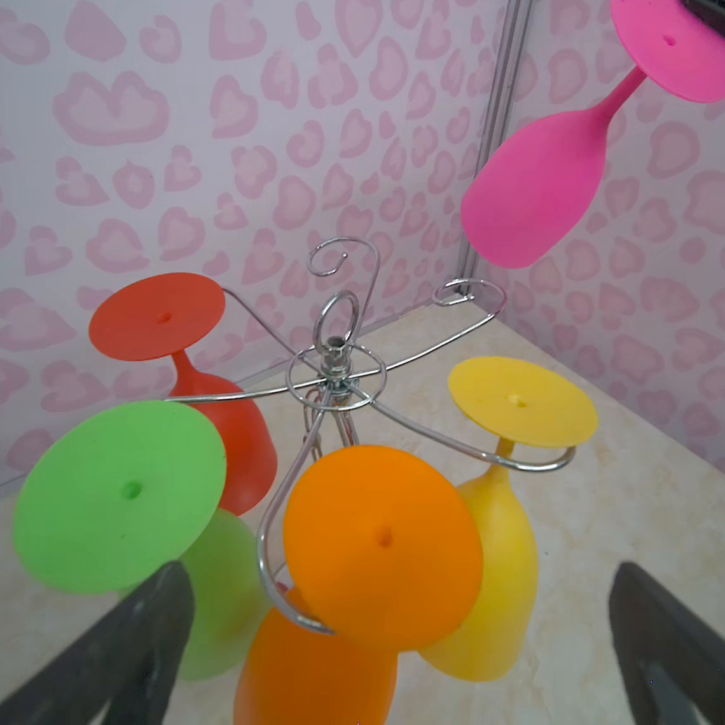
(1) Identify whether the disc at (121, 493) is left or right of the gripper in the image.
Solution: left
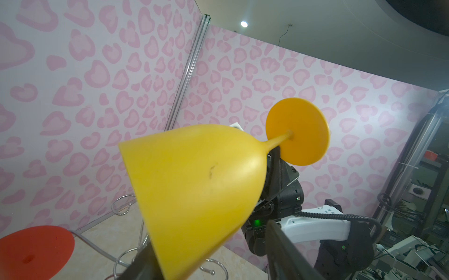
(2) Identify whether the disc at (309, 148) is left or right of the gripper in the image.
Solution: right
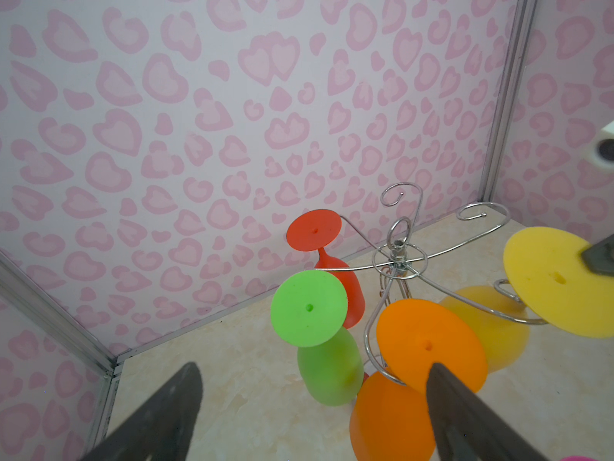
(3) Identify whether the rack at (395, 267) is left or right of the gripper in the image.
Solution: right
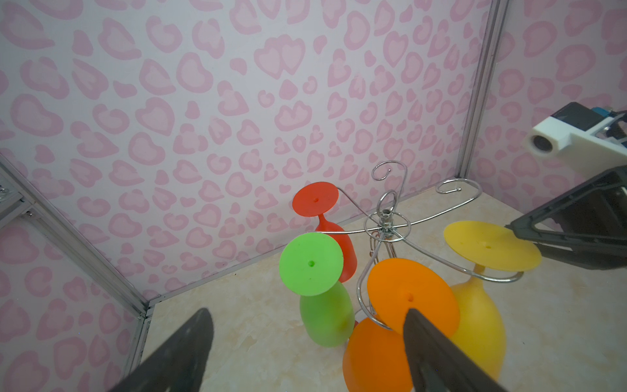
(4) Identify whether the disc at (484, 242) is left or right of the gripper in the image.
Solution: right
